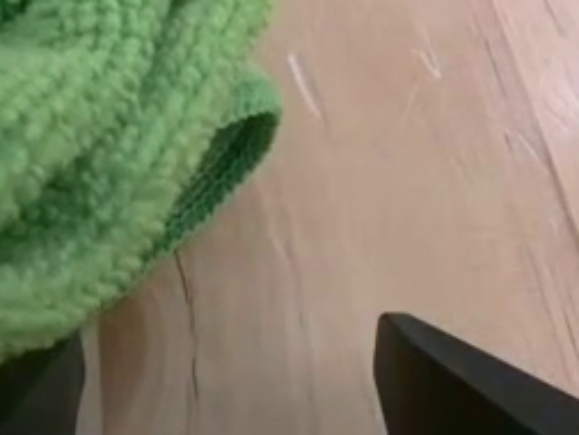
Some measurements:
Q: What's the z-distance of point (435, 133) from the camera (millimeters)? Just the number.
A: 156
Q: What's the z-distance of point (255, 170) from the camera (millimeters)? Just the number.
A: 137
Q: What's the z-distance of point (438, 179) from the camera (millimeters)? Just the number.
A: 151
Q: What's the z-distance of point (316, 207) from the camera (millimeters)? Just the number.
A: 139
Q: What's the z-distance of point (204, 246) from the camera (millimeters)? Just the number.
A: 127
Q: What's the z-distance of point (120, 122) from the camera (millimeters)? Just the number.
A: 83
